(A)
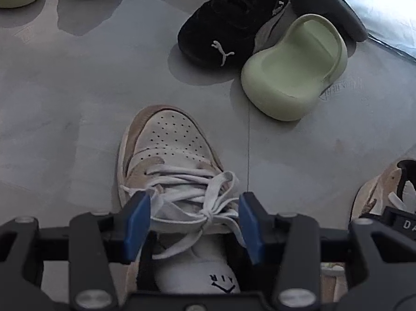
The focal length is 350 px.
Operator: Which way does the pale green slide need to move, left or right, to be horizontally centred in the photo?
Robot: Left
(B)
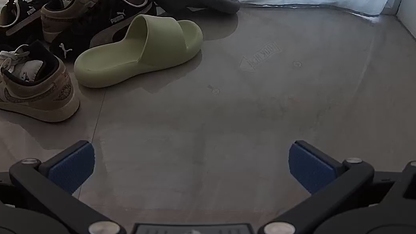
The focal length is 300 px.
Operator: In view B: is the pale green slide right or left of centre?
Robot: Left
